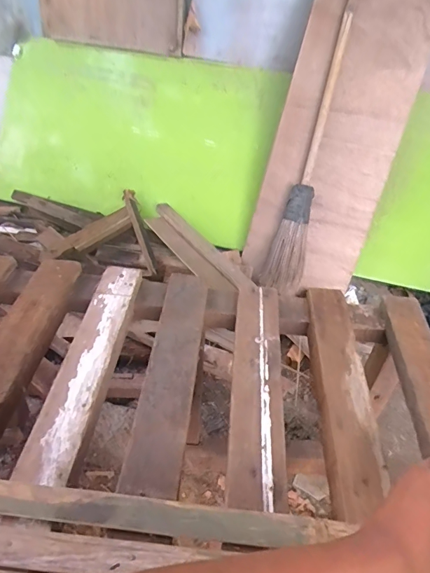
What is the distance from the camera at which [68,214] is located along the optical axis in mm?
1314

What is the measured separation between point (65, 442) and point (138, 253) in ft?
2.990

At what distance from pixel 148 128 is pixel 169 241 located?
0.437m

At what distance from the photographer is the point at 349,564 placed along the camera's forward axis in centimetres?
29.9

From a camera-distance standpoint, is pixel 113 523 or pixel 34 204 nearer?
pixel 113 523

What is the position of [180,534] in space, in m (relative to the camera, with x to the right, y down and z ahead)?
(-0.031, 0.220, 0.369)

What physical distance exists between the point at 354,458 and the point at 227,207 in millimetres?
1049

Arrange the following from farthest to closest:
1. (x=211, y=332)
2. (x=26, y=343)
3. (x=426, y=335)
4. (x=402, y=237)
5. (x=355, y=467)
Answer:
(x=402, y=237), (x=211, y=332), (x=426, y=335), (x=26, y=343), (x=355, y=467)

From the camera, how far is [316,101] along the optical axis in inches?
44.49

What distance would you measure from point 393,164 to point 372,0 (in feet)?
1.376

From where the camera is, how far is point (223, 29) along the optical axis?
123.7 centimetres

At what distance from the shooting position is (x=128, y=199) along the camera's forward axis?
128.9cm

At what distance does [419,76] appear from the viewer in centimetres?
108.9

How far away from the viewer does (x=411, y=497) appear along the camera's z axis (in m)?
0.353

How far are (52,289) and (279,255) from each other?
68.6 cm

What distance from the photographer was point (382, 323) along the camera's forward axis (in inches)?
24.42

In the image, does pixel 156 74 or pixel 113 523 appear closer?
pixel 113 523

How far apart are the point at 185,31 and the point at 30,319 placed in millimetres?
1156

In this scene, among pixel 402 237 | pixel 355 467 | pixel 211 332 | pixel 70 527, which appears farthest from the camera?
pixel 402 237

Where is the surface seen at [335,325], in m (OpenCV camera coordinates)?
(0.169, 0.054, 0.582)

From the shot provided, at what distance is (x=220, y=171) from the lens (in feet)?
4.411

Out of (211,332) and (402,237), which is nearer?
(211,332)

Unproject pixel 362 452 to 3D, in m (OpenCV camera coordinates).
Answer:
(0.158, 0.178, 0.445)
